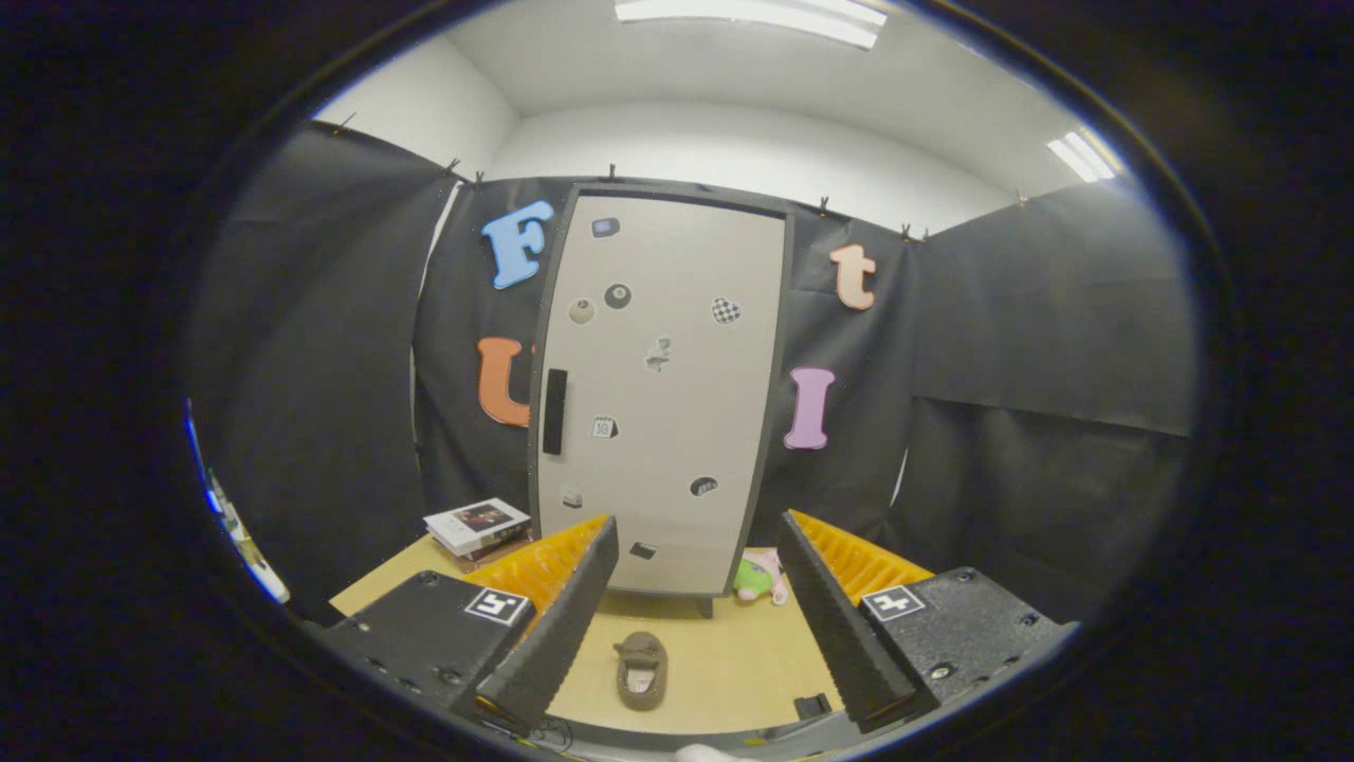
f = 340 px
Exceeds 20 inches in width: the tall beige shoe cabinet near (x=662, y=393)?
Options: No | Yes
No
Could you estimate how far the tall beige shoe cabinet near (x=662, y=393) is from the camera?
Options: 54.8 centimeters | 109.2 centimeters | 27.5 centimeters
54.8 centimeters
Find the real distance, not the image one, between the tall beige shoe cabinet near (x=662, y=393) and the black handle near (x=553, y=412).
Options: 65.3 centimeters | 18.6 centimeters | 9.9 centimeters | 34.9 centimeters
18.6 centimeters
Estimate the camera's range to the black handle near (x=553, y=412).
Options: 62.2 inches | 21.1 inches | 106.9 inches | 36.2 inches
21.1 inches
